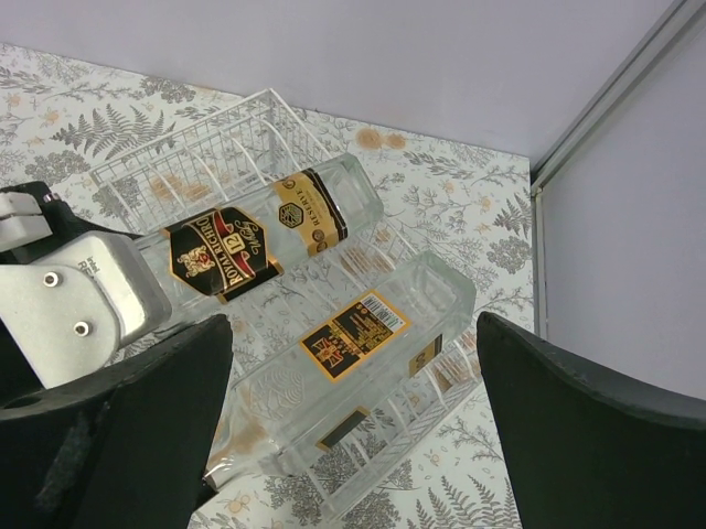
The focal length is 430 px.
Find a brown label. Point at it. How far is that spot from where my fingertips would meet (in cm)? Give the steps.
Where the fingertips would meet: pixel (352, 325), depth ≈ 14.9 cm
Brown label: pixel (310, 212), depth ≈ 31.7 cm
Ahead = object depth - fingertip depth = 31.7 - 14.9 = 16.8 cm
Right of the fingertips ≈ -3.3 cm
Down from the fingertips ≈ -6.1 cm
Distance = sqrt(ahead^2 + right^2 + down^2) = sqrt(16.8^2 + (-3.3)^2 + (-6.1)^2) = 18.2 cm
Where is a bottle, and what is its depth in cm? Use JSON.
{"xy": [302, 401], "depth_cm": 28.7}
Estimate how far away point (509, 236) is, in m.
0.607
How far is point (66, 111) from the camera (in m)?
0.587
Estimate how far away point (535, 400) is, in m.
0.101
